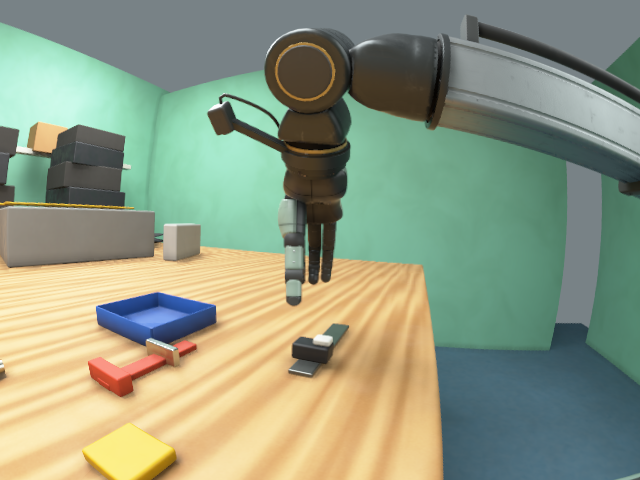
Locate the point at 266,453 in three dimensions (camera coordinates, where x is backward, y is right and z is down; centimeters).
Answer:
(-18.0, -3.8, 15.2)

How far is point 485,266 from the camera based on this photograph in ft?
6.746

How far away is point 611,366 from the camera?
138.5cm

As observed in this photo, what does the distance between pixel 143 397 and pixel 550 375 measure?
2243 mm

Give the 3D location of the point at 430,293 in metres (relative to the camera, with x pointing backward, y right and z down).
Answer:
(-2.194, 0.837, 0.405)

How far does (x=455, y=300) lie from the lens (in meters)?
2.134

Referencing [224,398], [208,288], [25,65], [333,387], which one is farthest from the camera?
[25,65]

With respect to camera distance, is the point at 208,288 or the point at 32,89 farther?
the point at 32,89

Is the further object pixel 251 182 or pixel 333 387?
pixel 251 182

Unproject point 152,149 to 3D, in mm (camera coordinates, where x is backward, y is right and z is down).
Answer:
(-3030, -1910, -1032)

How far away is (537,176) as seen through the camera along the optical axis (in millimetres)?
1894

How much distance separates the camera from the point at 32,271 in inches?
24.05

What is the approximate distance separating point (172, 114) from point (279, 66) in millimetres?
3403

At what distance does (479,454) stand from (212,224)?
2.700 m

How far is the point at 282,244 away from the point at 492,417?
199.6 centimetres

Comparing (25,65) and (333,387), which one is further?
(25,65)

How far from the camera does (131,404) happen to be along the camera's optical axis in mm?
207

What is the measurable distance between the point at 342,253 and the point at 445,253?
797 mm

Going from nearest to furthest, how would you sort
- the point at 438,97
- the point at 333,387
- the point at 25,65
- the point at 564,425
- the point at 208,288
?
the point at 438,97
the point at 333,387
the point at 208,288
the point at 564,425
the point at 25,65

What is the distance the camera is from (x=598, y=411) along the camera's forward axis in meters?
0.971

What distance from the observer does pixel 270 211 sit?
2577 mm

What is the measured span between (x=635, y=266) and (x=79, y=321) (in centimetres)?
278.3

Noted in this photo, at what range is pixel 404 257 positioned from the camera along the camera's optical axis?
2.248 metres
